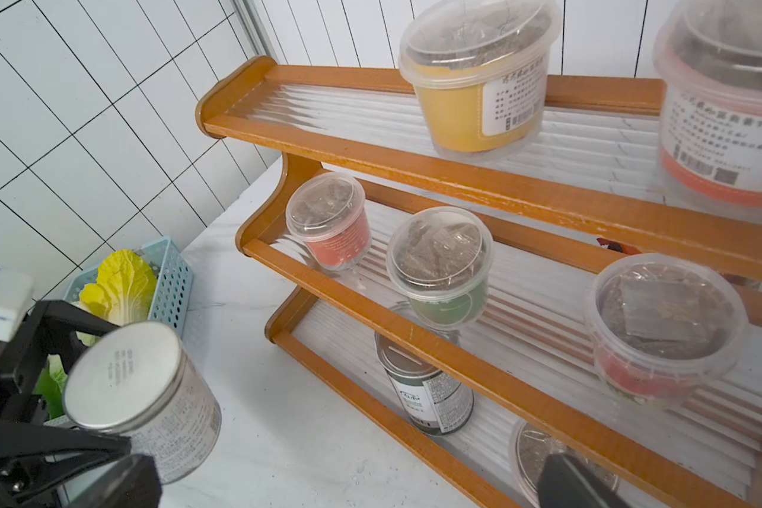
<question>what sideways move puts the gripper in line with the tin can at [136, 390]?
A. 15.1 cm to the right
B. 15.1 cm to the left</question>
<answer>B</answer>
<question>Tell me the end-effector-frame translation to the jar at [476, 44].
A. 5.6 cm to the right, 8.5 cm up, 14.1 cm forward
B. 5.6 cm to the left, 8.5 cm up, 14.1 cm forward
C. 5.6 cm to the right, 8.5 cm down, 14.1 cm forward
D. 5.6 cm to the left, 8.5 cm down, 14.1 cm forward</question>
<answer>A</answer>
<question>Please estimate how far the tin can at [136, 390] lies ahead of the gripper tips along its pointing axis.
A. 29.0 cm
B. 14.3 cm</question>
<answer>B</answer>
